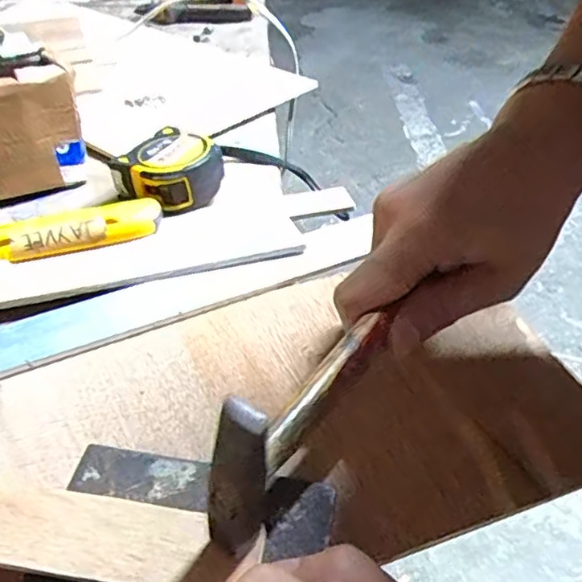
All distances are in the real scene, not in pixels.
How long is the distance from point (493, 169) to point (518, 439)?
13.1 centimetres

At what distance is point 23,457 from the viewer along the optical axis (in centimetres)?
28.7

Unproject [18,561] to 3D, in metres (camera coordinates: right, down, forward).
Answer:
(-0.103, 0.103, 0.229)

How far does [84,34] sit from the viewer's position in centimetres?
72.4

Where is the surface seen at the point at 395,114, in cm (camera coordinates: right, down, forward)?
(40.5, -68.5, 246.4)

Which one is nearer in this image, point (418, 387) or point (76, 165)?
point (418, 387)

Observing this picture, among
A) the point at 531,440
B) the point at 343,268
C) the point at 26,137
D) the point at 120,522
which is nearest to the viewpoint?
the point at 120,522

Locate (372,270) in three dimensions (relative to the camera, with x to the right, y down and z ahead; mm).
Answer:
(35, -9, 267)

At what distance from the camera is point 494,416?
315mm

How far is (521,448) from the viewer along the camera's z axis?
300 millimetres

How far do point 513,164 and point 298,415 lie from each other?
6.01 inches

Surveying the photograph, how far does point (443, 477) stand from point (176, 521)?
123 mm

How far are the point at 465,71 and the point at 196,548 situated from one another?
279.0 centimetres

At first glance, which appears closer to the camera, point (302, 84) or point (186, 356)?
point (186, 356)

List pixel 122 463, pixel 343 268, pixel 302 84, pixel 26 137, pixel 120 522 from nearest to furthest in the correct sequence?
pixel 120 522, pixel 122 463, pixel 343 268, pixel 26 137, pixel 302 84

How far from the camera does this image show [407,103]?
255.2 cm

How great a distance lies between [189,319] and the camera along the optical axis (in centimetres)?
35.7

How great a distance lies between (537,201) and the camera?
28.6cm

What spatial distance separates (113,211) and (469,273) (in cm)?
24.3

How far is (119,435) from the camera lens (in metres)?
0.297

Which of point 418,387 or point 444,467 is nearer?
point 444,467

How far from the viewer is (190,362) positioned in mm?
335

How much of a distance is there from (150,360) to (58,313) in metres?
0.067
